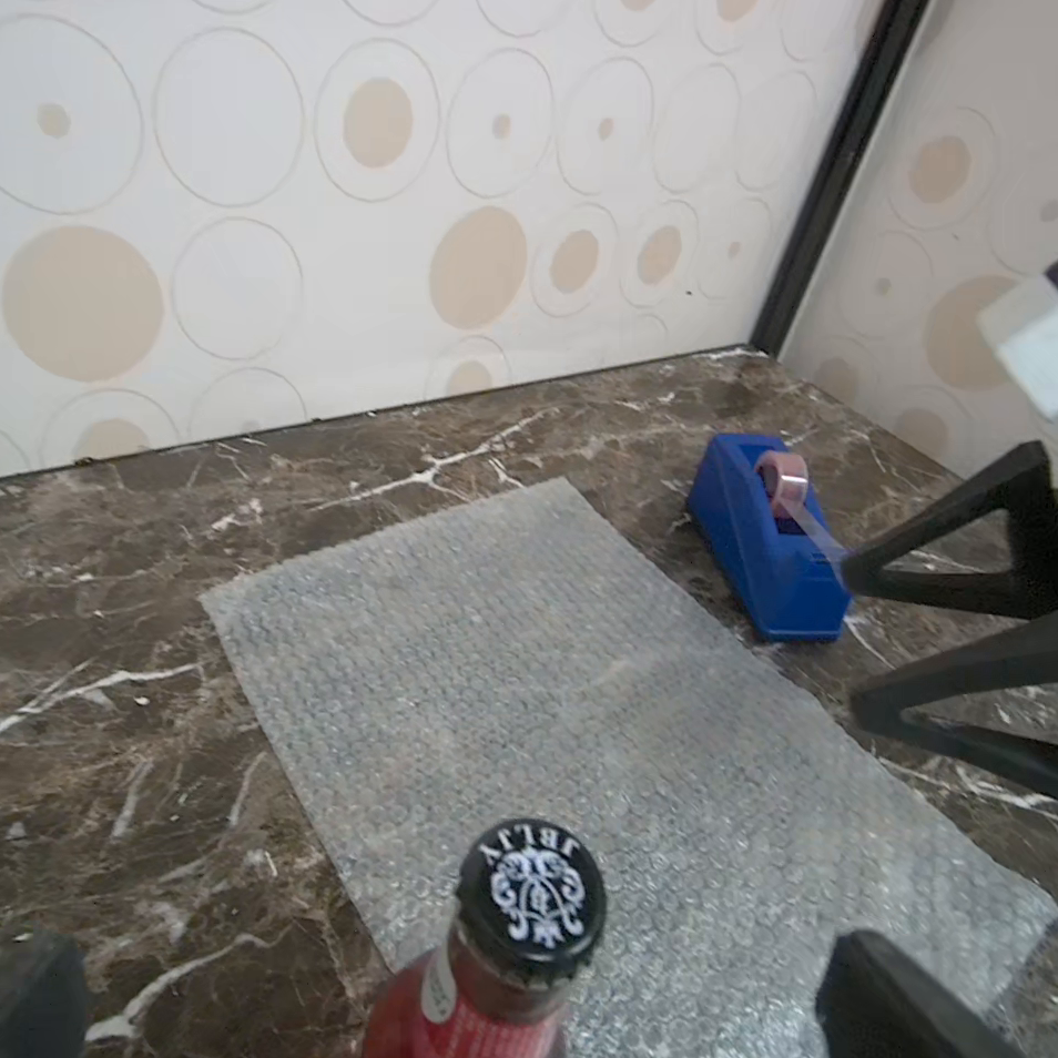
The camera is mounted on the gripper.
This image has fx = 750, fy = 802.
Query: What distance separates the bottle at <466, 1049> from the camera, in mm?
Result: 153 millimeters.
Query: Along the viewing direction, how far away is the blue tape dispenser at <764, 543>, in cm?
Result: 51.2 centimeters.
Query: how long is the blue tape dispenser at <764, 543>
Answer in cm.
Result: 15.6 centimeters.
